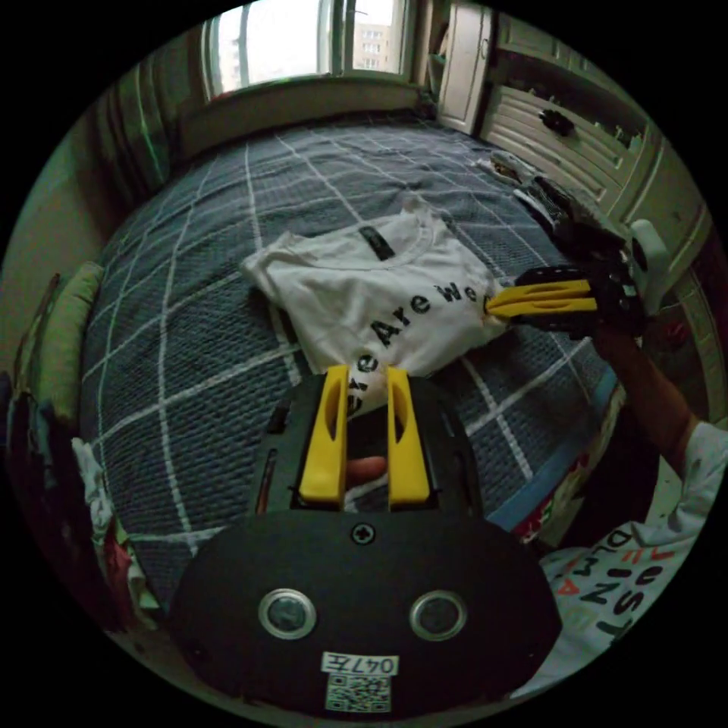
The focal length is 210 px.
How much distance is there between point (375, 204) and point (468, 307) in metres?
0.330

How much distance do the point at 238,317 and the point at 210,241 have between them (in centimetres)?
23.5

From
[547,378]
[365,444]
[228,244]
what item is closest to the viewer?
[365,444]

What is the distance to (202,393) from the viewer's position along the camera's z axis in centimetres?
20.5

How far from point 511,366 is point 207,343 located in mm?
400

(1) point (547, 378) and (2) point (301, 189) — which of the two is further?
(2) point (301, 189)

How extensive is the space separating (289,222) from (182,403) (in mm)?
348

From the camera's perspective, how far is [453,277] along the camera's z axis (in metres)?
0.232

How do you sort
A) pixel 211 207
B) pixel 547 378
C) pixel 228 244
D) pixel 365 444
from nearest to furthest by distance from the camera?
1. pixel 365 444
2. pixel 547 378
3. pixel 228 244
4. pixel 211 207

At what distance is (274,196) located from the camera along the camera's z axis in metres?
0.369

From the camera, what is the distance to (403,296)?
8.29 inches

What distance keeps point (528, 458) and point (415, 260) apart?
11.03 inches

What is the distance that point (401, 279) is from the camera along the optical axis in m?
0.222

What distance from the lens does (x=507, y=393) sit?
0.747ft

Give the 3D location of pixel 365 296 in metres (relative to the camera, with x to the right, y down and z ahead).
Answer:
(-0.001, -0.074, 0.211)

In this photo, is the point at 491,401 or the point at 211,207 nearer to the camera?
the point at 491,401

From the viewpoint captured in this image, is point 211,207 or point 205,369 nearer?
point 205,369

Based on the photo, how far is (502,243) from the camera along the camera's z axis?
0.363 meters

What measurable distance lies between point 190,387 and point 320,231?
31.0 cm

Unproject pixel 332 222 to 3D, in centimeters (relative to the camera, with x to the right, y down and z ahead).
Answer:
(-6.2, -26.6, 33.1)

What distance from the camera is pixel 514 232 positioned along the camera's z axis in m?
0.391

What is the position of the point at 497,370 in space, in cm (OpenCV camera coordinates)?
(16.5, 0.1, 23.9)

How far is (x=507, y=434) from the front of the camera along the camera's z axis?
207 millimetres
